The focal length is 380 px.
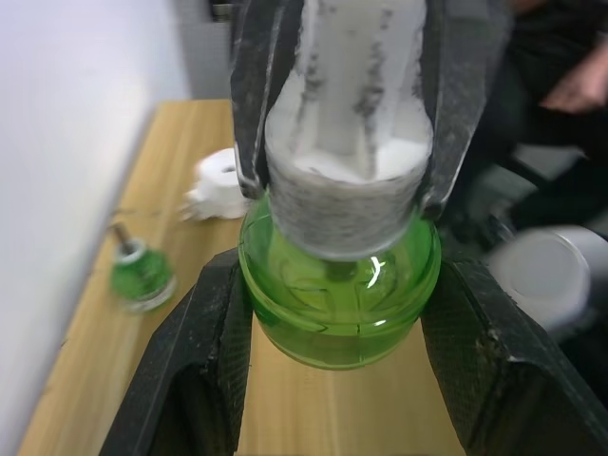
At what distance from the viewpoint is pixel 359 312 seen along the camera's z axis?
2.71 inches

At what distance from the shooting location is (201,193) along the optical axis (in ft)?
1.087

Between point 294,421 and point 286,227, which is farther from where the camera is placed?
point 294,421

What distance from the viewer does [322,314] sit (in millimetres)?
69

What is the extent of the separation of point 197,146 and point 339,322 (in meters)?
0.401

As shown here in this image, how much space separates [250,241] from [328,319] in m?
0.021

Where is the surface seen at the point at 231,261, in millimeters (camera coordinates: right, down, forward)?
(-15, 8, 78)

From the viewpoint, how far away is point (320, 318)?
6.9 centimetres

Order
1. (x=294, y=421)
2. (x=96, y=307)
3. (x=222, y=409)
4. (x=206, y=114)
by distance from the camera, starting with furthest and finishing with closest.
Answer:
1. (x=206, y=114)
2. (x=96, y=307)
3. (x=294, y=421)
4. (x=222, y=409)

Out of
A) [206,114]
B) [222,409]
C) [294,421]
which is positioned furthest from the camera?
[206,114]

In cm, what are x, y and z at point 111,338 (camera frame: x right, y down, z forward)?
(-13.7, 8.1, 26.4)

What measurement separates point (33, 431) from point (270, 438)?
144 mm

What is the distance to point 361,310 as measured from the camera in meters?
0.069

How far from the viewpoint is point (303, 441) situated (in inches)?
8.55

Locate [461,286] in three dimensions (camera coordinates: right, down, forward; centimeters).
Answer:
(2.9, 1.2, 7.0)

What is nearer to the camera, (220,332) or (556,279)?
(220,332)

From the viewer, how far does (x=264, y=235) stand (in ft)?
0.233

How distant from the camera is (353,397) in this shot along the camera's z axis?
0.234 meters

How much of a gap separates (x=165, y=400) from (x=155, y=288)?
0.798ft

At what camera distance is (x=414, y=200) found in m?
0.061

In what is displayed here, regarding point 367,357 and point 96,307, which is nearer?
point 367,357

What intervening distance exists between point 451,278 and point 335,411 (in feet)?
0.616

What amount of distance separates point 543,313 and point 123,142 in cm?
44.7
